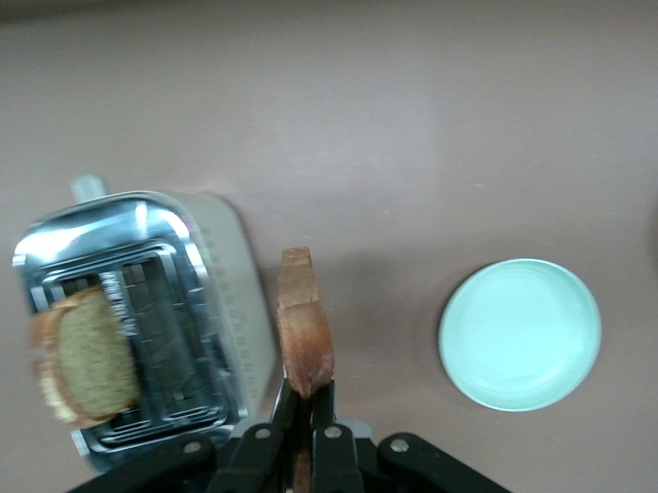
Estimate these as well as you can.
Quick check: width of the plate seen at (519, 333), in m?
0.204 metres
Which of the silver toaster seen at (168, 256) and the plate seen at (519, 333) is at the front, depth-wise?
The silver toaster
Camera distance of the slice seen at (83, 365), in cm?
30.9 centimetres
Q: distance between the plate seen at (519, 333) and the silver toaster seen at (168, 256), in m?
0.435 metres
